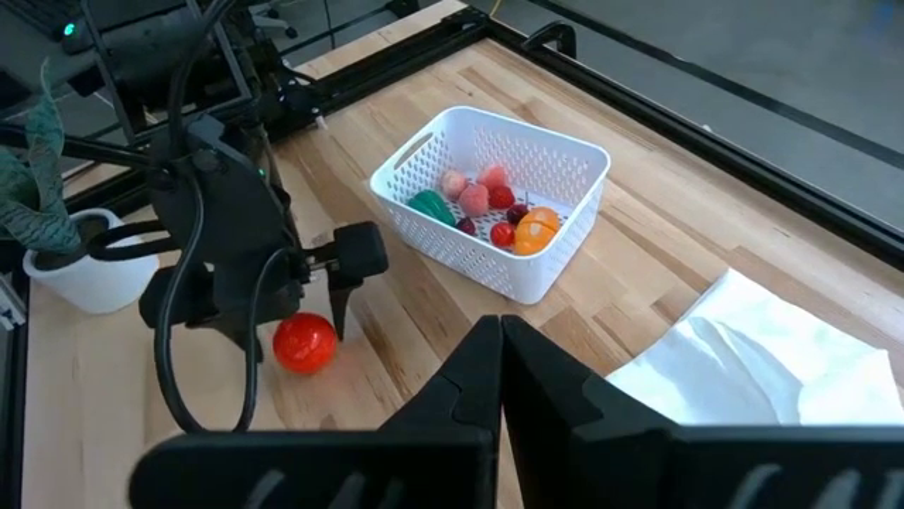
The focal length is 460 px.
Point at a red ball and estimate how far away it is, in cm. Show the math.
Location: (305, 332)
Edge pixels: (275, 333), (334, 353)
Size in pixels = sqrt((334 - 275)^2 + (353 - 333)^2) = 62 px
Physical size: about 5.3 cm
Depth = focal length * physical size / size in pixels = 460 * 5.3 / 62 = 39.3 cm
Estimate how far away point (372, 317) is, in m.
0.45
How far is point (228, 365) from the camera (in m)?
0.44
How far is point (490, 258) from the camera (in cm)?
38.7
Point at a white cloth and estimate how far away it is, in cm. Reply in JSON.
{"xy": [752, 365], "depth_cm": 32.6}
